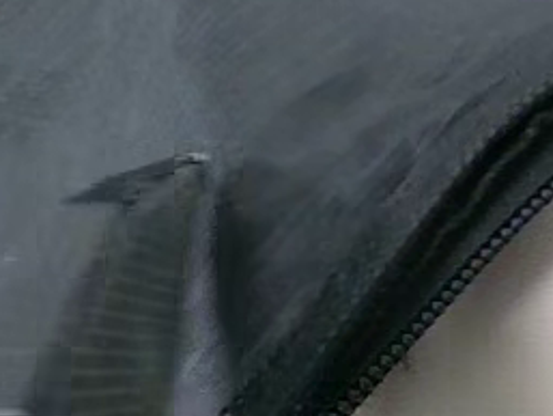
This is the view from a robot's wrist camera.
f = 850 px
- Pick the farther one: the point at (97, 162) or the point at (493, 337). Answer in a sentence.
- The point at (97, 162) sits farther back.
- Which one is less deep in the scene, the point at (521, 5) or the point at (29, 65)? Answer in a sentence.
- The point at (521, 5) is the nearer one.
- What's the distance from my viewpoint to the point at (341, 246)? Answer in a sentence.
- The point at (341, 246) sits about 4 in away.
- For this image, determine the depth of the point at (472, 149). Tell me briefly.
- 4 in from the camera.
- Find the depth of the point at (110, 225). Answer in a sentence.
- It's 3 in away.
